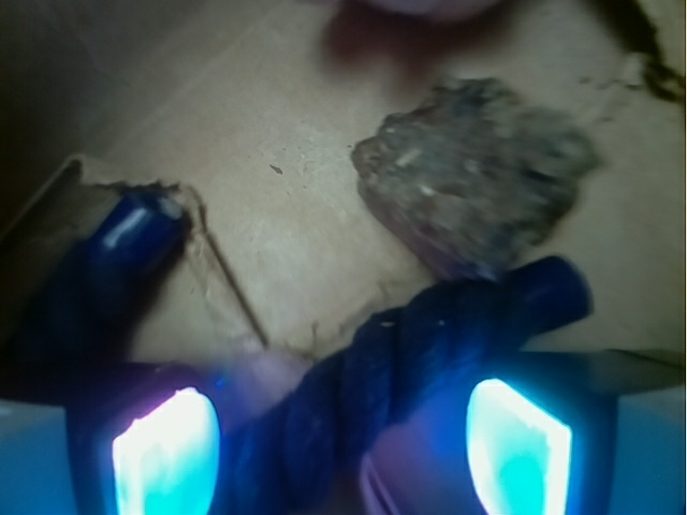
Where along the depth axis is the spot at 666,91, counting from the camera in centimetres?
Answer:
7.3cm
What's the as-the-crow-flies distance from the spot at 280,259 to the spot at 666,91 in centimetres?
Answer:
9.9cm
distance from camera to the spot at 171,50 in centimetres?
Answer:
8.5cm
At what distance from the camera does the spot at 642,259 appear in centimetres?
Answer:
7.1cm
